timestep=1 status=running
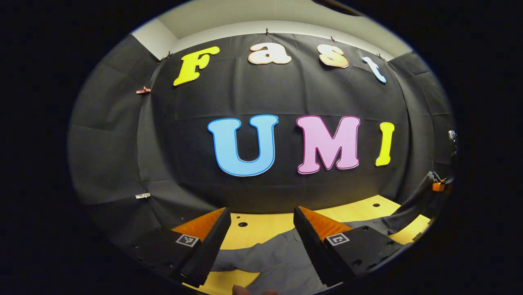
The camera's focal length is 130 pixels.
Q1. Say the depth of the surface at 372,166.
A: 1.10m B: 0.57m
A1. B

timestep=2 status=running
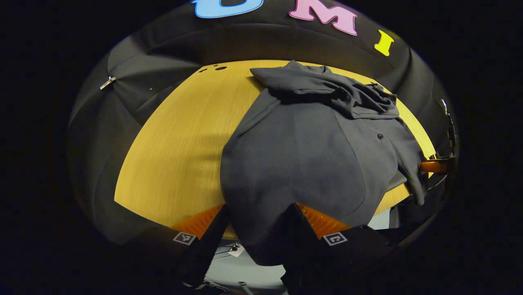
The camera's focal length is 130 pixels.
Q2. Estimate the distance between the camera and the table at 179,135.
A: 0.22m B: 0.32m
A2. A

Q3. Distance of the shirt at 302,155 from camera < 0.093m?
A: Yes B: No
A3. B

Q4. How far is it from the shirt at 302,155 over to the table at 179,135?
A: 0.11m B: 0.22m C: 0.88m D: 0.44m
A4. B

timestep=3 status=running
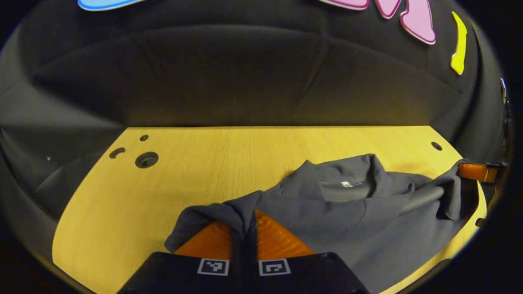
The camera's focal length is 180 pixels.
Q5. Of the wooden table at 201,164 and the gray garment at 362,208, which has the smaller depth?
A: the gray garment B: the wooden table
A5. A

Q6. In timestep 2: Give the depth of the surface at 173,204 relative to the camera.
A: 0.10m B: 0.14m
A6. B

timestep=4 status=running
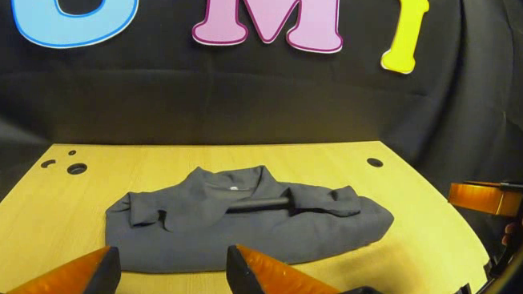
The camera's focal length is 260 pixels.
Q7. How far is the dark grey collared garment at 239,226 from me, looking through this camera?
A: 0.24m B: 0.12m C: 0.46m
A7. C

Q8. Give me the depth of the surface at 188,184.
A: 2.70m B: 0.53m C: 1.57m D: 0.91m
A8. B

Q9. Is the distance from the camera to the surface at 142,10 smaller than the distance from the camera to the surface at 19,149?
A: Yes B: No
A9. A

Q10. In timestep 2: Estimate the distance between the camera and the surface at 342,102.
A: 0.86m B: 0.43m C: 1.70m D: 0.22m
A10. D

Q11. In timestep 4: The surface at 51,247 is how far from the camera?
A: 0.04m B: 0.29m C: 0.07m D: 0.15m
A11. B

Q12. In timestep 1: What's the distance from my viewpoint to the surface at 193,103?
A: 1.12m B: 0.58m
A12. B

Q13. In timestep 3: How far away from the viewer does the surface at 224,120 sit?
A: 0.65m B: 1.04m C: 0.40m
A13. C

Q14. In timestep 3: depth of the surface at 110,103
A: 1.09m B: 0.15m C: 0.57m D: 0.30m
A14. D

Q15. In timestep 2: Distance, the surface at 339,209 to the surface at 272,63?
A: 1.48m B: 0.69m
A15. B

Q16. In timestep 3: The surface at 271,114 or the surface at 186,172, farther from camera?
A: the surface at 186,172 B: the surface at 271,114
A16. B

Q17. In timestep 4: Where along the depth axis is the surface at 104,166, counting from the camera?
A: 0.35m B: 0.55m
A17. B

